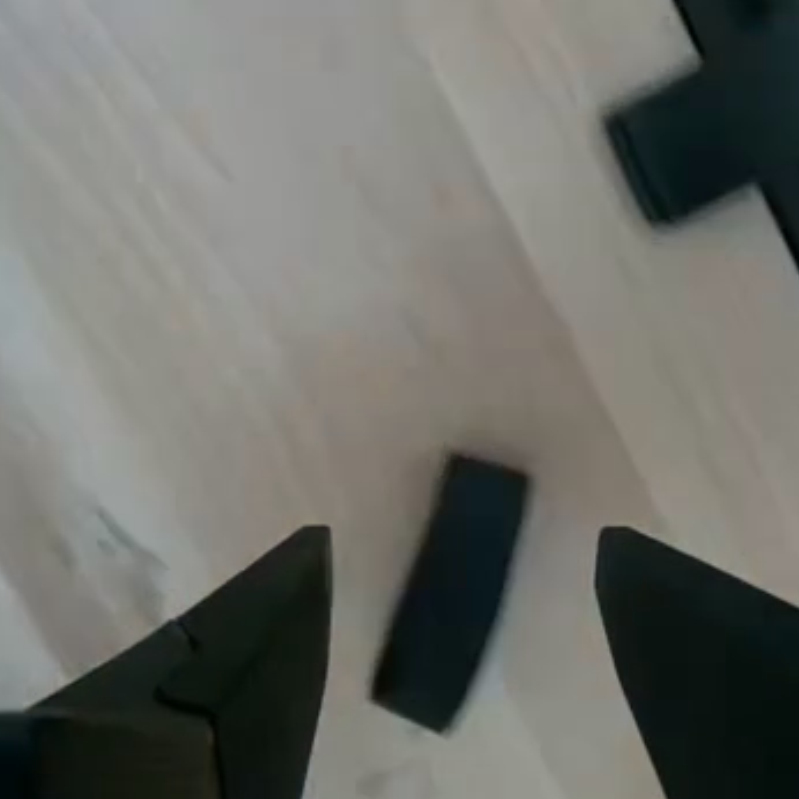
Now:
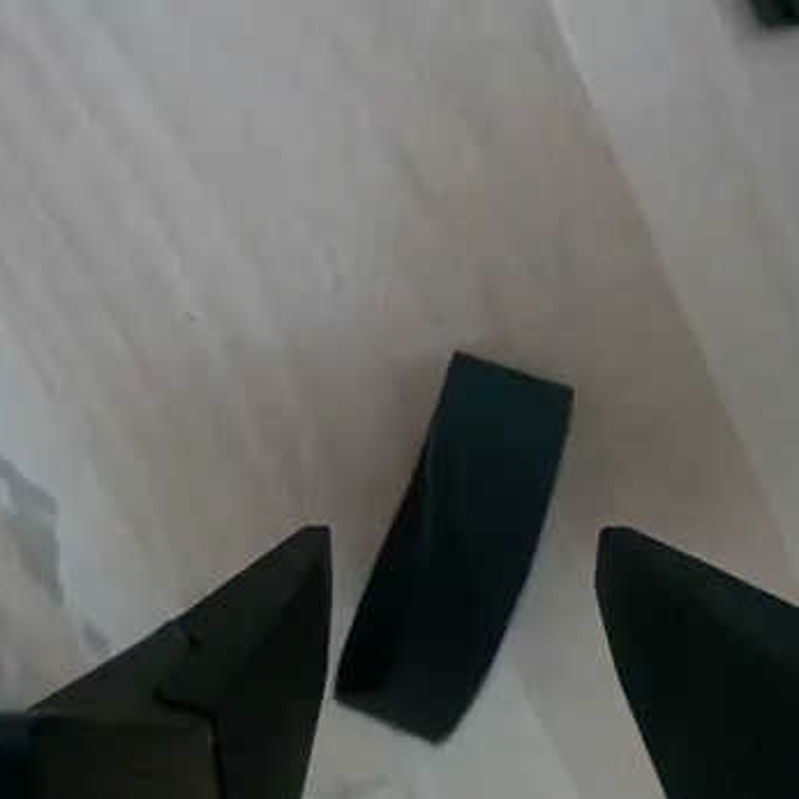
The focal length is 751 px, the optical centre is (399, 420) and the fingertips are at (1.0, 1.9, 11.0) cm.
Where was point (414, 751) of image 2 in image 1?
[429, 743]
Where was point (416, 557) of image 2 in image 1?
[423, 596]
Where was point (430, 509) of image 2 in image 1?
[431, 562]
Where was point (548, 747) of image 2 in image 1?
[529, 737]
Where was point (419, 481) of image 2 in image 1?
[425, 546]
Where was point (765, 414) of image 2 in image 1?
[674, 490]
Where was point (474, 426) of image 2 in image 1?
[461, 500]
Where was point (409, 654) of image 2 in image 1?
[416, 661]
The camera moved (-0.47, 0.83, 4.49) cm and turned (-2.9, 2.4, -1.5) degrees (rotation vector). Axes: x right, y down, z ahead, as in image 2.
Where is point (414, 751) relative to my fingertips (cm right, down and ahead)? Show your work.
Same point in image 1: (429, 743)
Lens distortion: small
With the camera's turn undone = (429, 743) rotated by (2.9, -2.4, 1.5) degrees = (389, 699)
Parallax in y = 699 − 751 = -52 px
Pixels from centre = 699 − 420 = 279 px
Depth = (focal length × move down − pixels from centre × move ahead) / parallax = (751 × 0.83 − 279 × 4.49) / (-52) = (623.33 − 1252.71) / (-52) = -629.38 / (-52) = 12.1 cm
Right of the camera = (x − centre x) × depth / focal length = (414 − 399) × 12.1 / 751 = 0.2 cm
Down from the camera = (y − centre y) × depth / focal length = (751 − 420) × 12.1 / 751 = 5.3 cm
Offset = (right, down, depth) − fingertips = (0.2, 5.3, 12.1) − (1.0, 1.9, 11.0) = (-0.8, 3.4, 1.1) cm
Between the fingers? no
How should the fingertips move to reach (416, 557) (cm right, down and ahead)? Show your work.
Same point in image 1: (423, 596)
Lens distortion: small
With the camera's turn undone = (423, 596) rotated by (2.9, -2.4, 1.5) degrees = (387, 556)
Parallax in x = 387 − 416 = -29 px
Pixels from centre = 387 − 399 = -12 px
Depth = (focal length × move right − pixels from centre × move ahead) / parallax = (751 × (-0.47) − (-12) × 4.49) / (-29) = (-352.97 − (-53.88)) / (-29) = -299.09 / (-29) = 10.3 cm
Right of the camera = (x − centre x) × depth / focal length = (416 − 399) × 10.3 / 751 = 0.2 cm
Down from the camera = (y − centre y) × depth / focal length = (557 − 420) × 10.3 / 751 = 1.9 cm
Offset = (right, down, depth) − fingertips = (0.2, 1.9, 10.3) − (1.0, 1.9, 11.0) = (-0.8, 0.0, -0.7) cm
Between the fingers? yes
